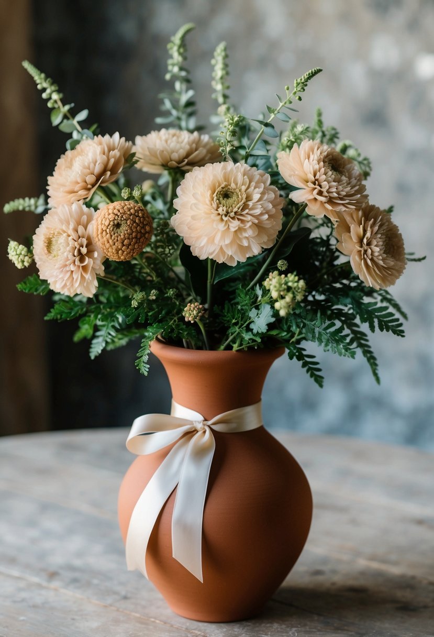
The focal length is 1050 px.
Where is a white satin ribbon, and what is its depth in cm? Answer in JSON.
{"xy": [180, 474], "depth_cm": 85.5}
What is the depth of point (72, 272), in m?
0.816
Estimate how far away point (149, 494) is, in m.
0.857
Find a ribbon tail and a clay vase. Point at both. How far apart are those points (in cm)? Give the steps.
Ribbon tail: pixel (192, 503), depth ≈ 83.9 cm
Clay vase: pixel (233, 499), depth ≈ 84.1 cm
Gap across the image ≈ 3.3 cm
Depth gap = 84.1 - 83.9 = 0.2 cm
Straight-line distance = √(gap across the image² + depth gap²) = √(3.3² + 0.2²) = 3.3 cm
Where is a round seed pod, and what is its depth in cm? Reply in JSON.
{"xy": [122, 230], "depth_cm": 79.4}
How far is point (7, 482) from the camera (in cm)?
119.9
